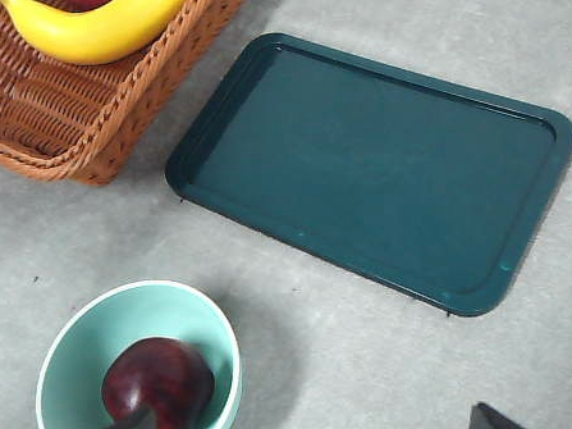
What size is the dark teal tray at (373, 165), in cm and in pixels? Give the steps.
True size ~ 27.1 cm
Edge pixels: (214, 91), (539, 227)
Size in pixels = sqrt((539 - 214)**2 + (227 - 91)**2) = 352 px
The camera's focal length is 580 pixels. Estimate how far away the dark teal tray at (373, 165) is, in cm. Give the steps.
Depth = focal length * true size / size in pixels = 580 * 27.1 / 352 = 44.7 cm
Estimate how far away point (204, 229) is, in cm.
42.4
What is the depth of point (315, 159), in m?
0.426
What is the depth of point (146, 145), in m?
0.465
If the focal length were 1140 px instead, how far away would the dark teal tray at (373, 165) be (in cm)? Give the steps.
Depth = focal length * true size / size in pixels = 1140 * 27.1 / 352 = 87.8 cm
